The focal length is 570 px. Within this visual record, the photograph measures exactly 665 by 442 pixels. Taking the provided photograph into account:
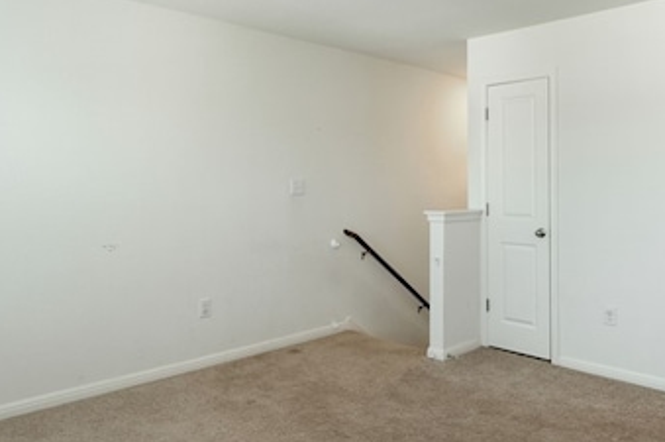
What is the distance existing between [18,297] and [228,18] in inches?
86.5

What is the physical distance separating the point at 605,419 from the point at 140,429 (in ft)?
7.99

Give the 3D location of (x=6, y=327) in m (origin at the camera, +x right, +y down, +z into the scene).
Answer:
(-1.76, 0.56, 3.22)

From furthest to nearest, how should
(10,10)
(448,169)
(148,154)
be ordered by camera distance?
(448,169), (148,154), (10,10)

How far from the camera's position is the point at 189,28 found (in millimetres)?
3833

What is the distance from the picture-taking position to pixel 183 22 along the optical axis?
3.80m

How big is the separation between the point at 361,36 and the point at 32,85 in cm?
231

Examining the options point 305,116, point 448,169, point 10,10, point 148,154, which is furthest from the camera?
point 448,169

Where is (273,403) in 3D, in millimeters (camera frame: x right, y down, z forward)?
(-327, 1029, 3350)

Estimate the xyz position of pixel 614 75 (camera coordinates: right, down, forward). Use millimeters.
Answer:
(1847, -951, 3552)

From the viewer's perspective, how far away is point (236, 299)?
421cm

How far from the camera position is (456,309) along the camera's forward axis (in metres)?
4.21

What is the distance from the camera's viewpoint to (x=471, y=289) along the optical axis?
4.34 metres

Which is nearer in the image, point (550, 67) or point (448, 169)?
point (550, 67)

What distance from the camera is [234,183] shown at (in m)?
4.14

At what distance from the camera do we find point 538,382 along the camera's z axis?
11.9ft

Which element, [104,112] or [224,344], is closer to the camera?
[104,112]

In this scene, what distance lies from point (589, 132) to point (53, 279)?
11.4 feet

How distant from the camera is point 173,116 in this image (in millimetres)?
3802

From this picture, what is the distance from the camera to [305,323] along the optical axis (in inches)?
182

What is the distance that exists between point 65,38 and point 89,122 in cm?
50

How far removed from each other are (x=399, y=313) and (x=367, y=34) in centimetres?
257
